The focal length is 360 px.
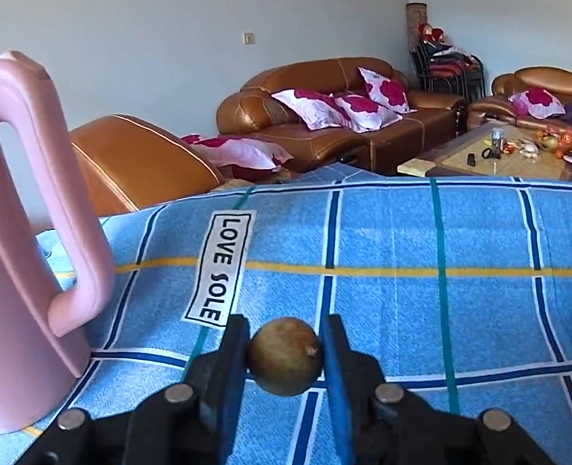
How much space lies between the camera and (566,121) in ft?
7.481

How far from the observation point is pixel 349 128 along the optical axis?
7.021 feet

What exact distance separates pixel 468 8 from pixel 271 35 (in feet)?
8.261

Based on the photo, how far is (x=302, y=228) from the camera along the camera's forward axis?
0.264m

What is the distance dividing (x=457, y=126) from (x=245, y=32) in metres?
1.977

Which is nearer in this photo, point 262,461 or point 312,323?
point 262,461

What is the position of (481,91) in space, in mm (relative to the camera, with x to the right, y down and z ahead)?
(2207, -1590, 3377)

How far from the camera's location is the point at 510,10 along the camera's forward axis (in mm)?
2784

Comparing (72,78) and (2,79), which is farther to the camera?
(72,78)

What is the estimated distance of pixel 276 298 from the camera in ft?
0.776

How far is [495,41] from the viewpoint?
10.107 feet

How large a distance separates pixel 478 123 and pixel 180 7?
101.82 inches

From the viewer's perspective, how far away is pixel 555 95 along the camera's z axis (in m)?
2.536

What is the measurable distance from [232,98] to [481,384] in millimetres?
2401

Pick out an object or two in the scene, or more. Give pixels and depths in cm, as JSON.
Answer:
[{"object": "blue checked cloth", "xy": [411, 244], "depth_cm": 24.4}, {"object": "small brown round fruit", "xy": [284, 363], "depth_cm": 10.4}]

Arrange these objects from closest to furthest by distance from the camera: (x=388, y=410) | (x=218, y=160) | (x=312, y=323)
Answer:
(x=388, y=410)
(x=312, y=323)
(x=218, y=160)

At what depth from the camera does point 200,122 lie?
231.4 centimetres

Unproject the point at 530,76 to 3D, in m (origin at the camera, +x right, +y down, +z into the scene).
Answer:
(2.463, -1.573, 2.725)
